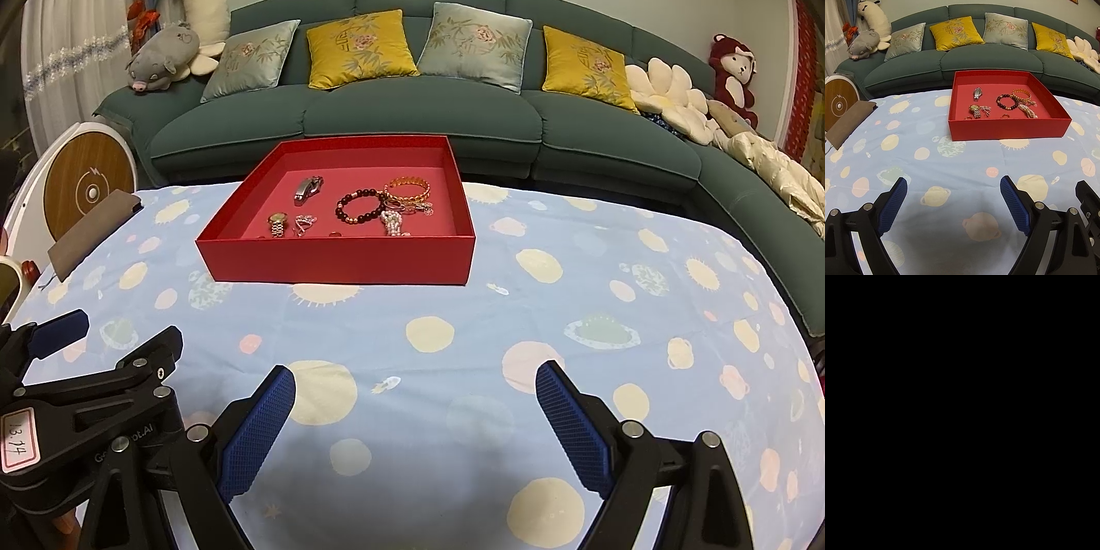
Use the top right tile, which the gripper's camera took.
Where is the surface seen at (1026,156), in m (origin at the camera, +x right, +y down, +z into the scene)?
(0.111, 0.031, 0.212)

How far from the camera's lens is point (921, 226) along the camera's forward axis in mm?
147

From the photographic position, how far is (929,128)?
0.911 feet

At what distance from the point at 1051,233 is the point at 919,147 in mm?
268

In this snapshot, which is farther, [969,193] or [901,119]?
[901,119]

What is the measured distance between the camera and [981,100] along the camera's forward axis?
0.337 m

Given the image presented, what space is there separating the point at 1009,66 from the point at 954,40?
1.798 feet

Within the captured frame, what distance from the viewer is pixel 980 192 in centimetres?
17.8

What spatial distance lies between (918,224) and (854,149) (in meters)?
0.253

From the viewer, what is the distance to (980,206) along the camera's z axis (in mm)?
164

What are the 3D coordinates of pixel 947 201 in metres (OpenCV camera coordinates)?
(-0.020, 0.089, 0.172)

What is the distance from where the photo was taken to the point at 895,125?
0.297 metres

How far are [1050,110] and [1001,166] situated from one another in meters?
0.201

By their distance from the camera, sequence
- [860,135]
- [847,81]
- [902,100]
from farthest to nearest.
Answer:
[847,81]
[902,100]
[860,135]

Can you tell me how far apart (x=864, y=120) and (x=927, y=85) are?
2.165ft

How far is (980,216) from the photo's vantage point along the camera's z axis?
15.4 centimetres

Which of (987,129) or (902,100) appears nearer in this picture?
(987,129)

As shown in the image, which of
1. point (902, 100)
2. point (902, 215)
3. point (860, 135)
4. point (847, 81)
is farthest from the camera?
point (847, 81)

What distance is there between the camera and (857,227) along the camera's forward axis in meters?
0.039

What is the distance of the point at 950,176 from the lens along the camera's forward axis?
20.0cm

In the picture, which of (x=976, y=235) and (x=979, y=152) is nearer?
(x=976, y=235)

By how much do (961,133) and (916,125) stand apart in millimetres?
116

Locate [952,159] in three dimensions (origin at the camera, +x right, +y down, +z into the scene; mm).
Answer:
(-17, 37, 220)
